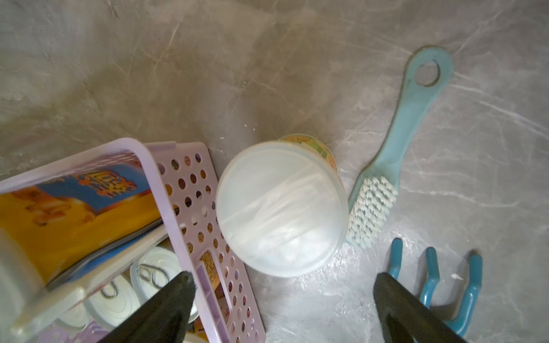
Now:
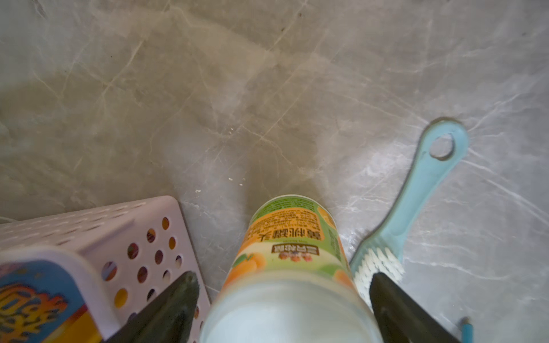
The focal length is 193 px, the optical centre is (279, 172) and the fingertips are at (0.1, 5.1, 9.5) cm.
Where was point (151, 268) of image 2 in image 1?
[188, 183]
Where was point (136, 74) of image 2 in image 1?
[175, 49]
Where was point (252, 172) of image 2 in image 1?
[262, 117]
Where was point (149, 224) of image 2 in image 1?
[186, 153]
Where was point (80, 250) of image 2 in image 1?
[144, 148]
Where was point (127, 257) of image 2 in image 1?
[171, 166]
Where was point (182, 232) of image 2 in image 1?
[211, 170]
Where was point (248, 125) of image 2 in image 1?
[256, 78]
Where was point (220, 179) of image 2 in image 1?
[238, 126]
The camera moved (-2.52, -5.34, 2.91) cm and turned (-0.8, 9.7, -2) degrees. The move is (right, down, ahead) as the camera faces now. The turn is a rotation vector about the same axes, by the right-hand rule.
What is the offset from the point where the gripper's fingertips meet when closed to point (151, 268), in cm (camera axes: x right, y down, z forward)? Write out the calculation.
Match in image 1: (188, 183)
Lens distortion: small
Corrected for the turn = (188, 183) rotated by (0.8, -9.7, 2) degrees = (144, 177)
Disparity in y = 177 - 268 = -91 px
Pixels from centre = 177 - 172 = 5 px
Depth = (focal length · move down - pixels from centre · move ahead) / disparity = (193 · (-5.34) - 5 · 2.91) / (-91) = (-1030.62 - 14.55) / (-91) = -1045.17 / (-91) = 11.5 cm
Right of the camera ≈ -7.7 cm
Down from the camera ≈ 5.3 cm
Offset = (right, down, depth) - fingertips = (-7.7, 5.3, 11.5) - (0.1, 5.1, 9.5) = (-7.8, 0.2, 2.0) cm
Would closing now pinch that exact spot? no
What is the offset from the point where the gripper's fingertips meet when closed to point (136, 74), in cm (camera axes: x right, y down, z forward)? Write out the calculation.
Match in image 1: (175, 49)
Lens distortion: small, but non-square pixels can throw off triangulation
Depth ≈ 14.2 cm
Right of the camera ≈ -10.6 cm
Down from the camera ≈ -6.7 cm
Offset = (right, down, depth) - fingertips = (-10.6, -6.7, 14.2) - (0.1, 5.1, 9.5) = (-10.7, -11.8, 4.7) cm
Would closing now pinch that exact spot? no
